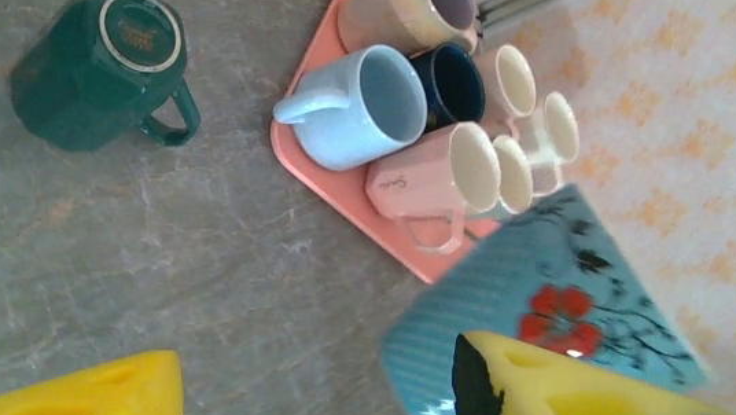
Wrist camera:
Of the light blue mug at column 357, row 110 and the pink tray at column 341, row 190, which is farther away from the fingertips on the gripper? The pink tray.
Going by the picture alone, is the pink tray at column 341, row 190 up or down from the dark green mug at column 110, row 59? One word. Down.
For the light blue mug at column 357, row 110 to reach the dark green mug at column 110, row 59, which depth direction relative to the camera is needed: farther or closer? Closer.
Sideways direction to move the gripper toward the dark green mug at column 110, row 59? Left.
